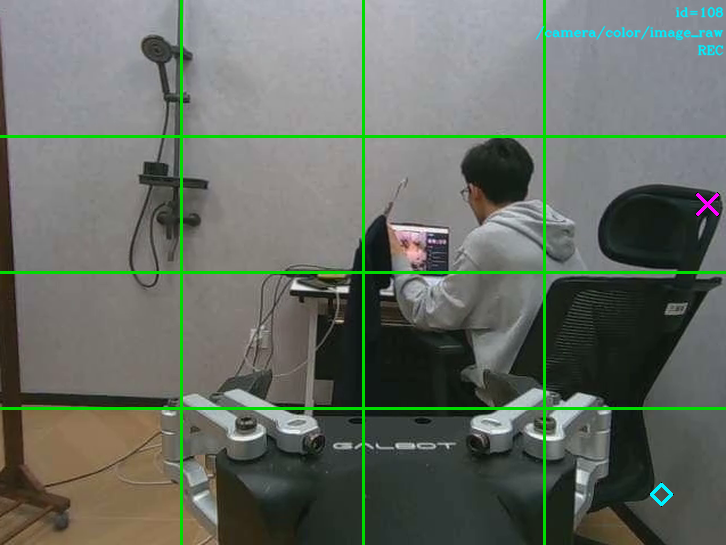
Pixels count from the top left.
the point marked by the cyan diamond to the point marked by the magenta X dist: 1.1 meters.
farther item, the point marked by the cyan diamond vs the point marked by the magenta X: The point marked by the cyan diamond.
